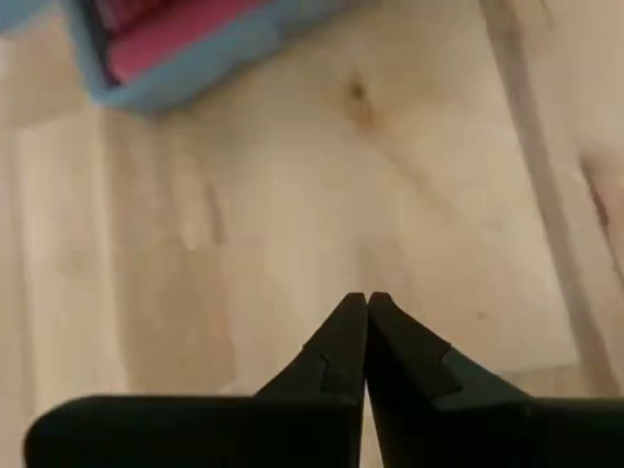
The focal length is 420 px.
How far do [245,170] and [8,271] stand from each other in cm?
13.2

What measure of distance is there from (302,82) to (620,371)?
0.498 feet

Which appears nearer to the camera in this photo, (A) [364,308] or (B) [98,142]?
(A) [364,308]

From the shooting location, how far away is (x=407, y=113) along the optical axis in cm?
15.9

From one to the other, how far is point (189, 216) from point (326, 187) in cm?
6.2

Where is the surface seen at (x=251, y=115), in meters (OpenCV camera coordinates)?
(-0.025, -0.050, 0.179)

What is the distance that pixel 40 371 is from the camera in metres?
0.194

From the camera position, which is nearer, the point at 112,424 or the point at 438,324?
the point at 112,424

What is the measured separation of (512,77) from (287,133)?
0.086m

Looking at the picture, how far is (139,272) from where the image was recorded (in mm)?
185

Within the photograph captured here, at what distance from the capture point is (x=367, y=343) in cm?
8.2

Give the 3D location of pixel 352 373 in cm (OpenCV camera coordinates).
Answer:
(0.6, 2.1, 6.4)

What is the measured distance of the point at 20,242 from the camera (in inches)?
8.21

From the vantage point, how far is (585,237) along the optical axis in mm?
136

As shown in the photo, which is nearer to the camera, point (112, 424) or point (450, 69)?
point (112, 424)

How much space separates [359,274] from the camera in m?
0.156

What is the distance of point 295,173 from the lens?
170mm
